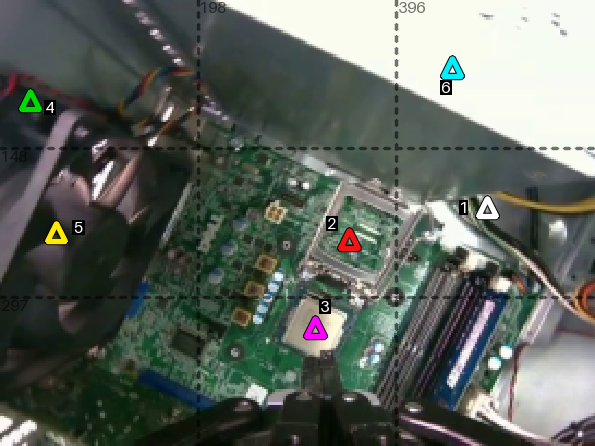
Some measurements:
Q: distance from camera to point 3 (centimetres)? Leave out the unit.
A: 22.6
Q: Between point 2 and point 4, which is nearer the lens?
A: point 4
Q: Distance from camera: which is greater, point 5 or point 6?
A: point 5
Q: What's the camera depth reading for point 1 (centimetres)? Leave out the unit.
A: 23.6
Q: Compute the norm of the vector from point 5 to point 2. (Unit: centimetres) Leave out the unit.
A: 15.8
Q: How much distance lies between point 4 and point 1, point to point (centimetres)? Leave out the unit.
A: 24.0
